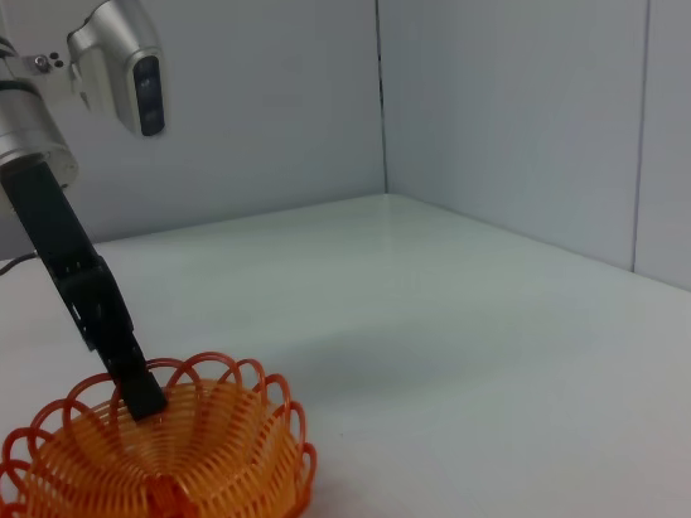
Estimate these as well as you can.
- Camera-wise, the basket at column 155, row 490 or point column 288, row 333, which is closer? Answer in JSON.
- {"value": "basket at column 155, row 490"}
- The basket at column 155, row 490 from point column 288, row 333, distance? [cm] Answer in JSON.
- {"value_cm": 20.2}
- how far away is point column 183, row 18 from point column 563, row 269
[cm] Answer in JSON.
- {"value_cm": 45.6}
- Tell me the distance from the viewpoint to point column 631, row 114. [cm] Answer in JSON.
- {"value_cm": 56.7}
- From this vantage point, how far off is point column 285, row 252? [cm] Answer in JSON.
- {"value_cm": 72.3}
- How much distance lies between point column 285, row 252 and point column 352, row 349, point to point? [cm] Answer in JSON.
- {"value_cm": 24.0}
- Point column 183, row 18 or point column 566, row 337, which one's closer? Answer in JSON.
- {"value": "point column 566, row 337"}
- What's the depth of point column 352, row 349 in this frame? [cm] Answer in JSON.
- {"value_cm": 50.1}
